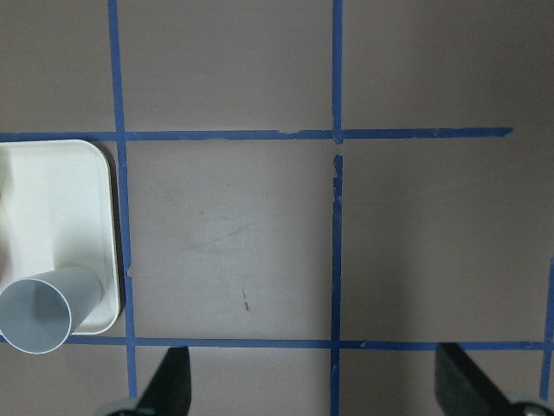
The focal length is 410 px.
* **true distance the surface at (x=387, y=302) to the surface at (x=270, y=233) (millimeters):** 155
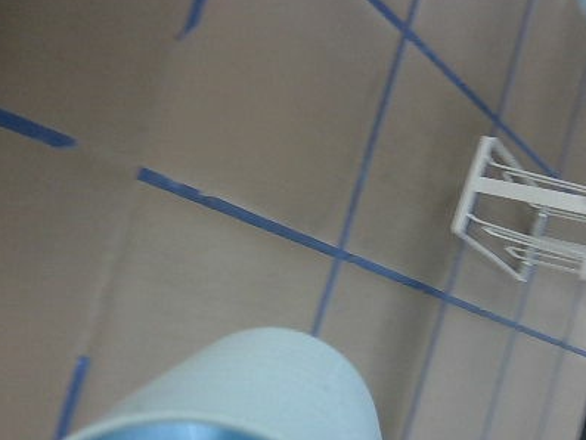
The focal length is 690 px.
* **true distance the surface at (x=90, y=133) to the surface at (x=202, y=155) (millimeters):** 98
